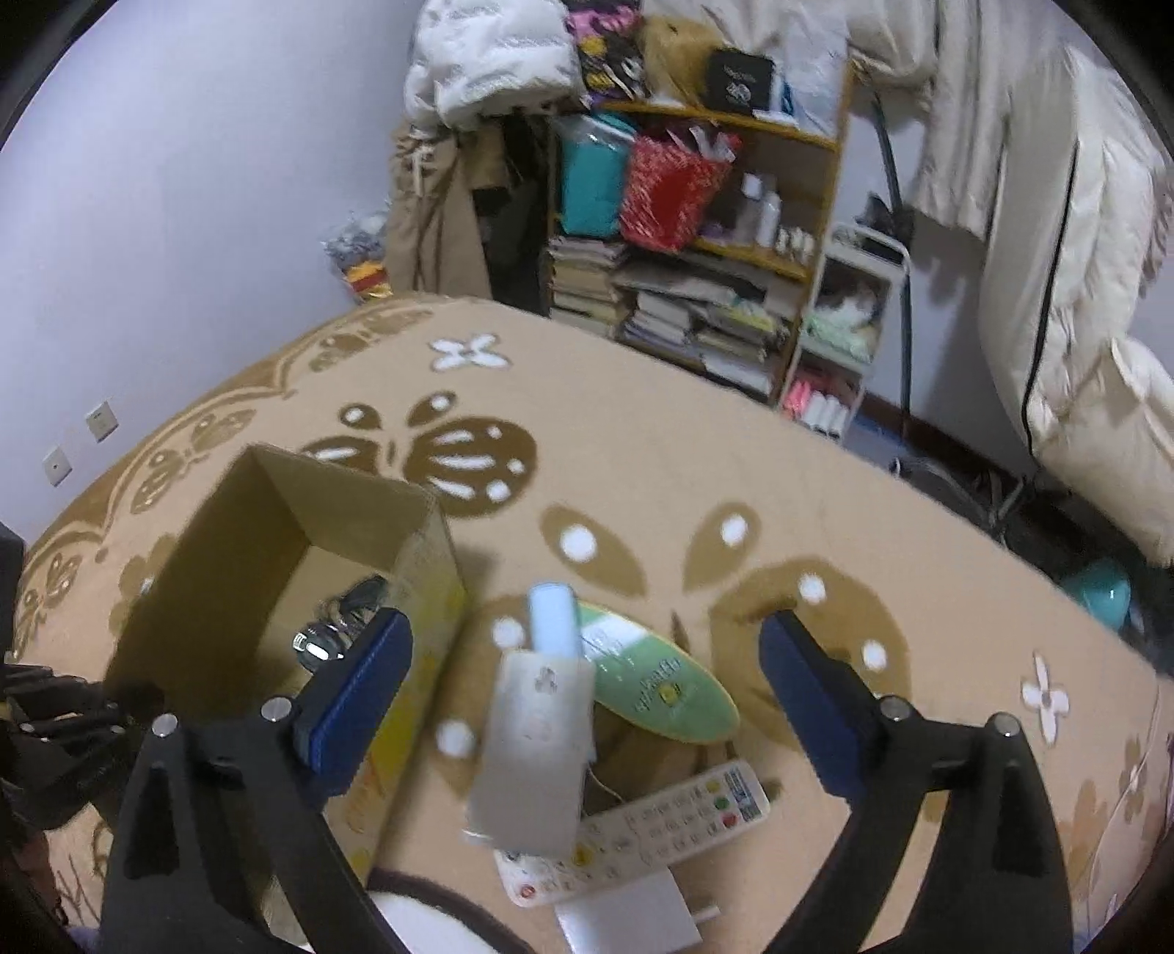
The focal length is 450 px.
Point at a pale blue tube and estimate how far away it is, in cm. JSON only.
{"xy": [552, 617], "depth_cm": 25.3}
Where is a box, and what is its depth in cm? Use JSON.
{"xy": [220, 558], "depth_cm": 20.6}
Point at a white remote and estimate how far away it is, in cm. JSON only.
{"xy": [646, 830], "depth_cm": 18.0}
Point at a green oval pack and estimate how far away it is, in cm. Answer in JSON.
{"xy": [654, 675], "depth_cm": 25.2}
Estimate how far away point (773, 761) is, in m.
0.217
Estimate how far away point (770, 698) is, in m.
0.245
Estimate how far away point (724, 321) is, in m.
1.020
